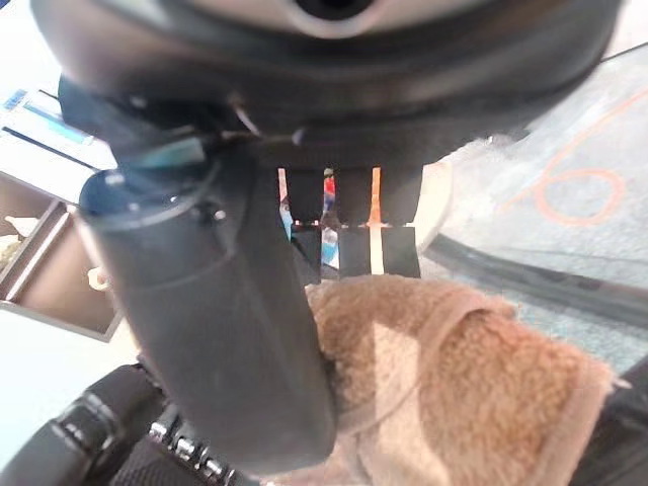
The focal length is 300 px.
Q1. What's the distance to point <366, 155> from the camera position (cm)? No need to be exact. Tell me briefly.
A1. Measured from the camera, point <366, 155> is 7 centimetres away.

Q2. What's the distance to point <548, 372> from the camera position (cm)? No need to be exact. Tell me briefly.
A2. Measured from the camera, point <548, 372> is 6 centimetres away.

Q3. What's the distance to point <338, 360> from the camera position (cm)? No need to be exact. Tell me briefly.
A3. Measured from the camera, point <338, 360> is 7 centimetres away.

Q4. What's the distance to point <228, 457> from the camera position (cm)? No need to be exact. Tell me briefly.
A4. Measured from the camera, point <228, 457> is 6 centimetres away.

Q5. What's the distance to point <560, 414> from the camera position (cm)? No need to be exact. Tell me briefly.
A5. Measured from the camera, point <560, 414> is 6 centimetres away.

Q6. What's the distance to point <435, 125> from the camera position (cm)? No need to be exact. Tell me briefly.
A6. Measured from the camera, point <435, 125> is 6 centimetres away.

